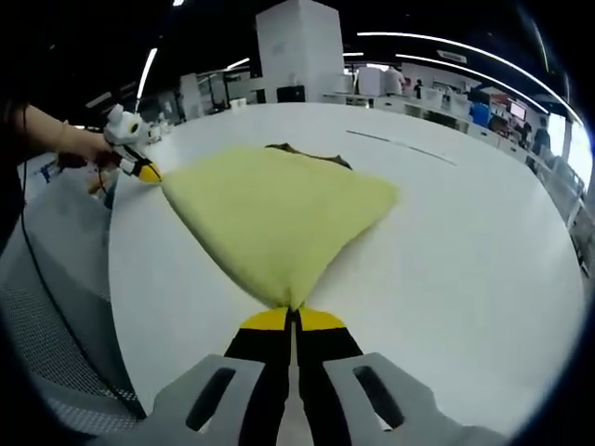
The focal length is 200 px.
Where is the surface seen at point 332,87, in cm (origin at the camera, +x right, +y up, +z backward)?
(53.5, 188.7, -222.0)

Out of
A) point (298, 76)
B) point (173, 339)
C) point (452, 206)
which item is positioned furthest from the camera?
point (298, 76)

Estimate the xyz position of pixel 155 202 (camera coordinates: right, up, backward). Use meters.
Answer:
(-0.231, 0.036, -0.271)

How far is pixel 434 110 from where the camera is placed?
144.2 cm

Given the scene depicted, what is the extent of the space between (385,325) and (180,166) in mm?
474

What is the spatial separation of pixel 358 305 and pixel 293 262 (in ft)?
0.187

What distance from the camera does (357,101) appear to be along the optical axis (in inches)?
98.71

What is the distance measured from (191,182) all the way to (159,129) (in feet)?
3.674

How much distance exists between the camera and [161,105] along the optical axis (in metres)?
4.065

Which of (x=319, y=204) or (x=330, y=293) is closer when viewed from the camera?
(x=330, y=293)

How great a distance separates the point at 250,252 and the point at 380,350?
0.124 metres

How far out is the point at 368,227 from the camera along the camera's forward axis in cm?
18.1

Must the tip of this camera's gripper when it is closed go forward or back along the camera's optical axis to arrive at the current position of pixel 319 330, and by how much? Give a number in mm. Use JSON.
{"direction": "back", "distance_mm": 43}

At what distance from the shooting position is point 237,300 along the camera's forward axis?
133 mm

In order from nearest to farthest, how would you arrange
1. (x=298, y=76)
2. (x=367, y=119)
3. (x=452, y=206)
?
(x=452, y=206) < (x=367, y=119) < (x=298, y=76)

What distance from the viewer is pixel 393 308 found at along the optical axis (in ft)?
0.378

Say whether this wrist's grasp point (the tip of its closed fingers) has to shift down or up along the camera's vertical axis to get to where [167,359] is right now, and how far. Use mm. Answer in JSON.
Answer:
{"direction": "down", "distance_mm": 41}

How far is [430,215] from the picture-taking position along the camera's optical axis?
186 mm

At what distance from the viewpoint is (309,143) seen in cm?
39.6

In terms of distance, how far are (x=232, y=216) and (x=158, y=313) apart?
4.87 inches

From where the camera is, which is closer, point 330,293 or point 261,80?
point 330,293

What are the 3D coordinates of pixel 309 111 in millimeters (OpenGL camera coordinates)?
(70, 508, -790)

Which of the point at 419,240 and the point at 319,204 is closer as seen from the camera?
the point at 419,240

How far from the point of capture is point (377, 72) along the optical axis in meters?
1.676

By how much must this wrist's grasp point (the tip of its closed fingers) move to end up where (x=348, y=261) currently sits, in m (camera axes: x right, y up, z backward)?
(0.033, 0.025, -0.026)

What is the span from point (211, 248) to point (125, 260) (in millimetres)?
126

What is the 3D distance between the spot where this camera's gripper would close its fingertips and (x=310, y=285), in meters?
0.013
